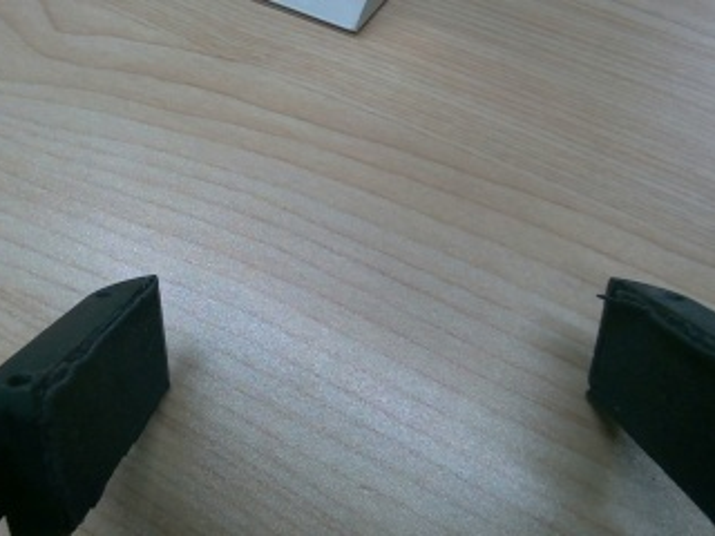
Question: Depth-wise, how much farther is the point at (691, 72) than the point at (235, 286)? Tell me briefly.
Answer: The gap is 34 millimetres.

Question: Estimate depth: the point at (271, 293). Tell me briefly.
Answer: Approximately 109 millimetres.

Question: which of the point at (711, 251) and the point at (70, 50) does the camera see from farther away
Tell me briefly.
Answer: The more distant is the point at (70, 50).

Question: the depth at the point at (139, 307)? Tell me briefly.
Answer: Close to 76 millimetres.

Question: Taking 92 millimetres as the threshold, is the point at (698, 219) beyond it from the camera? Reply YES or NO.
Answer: YES

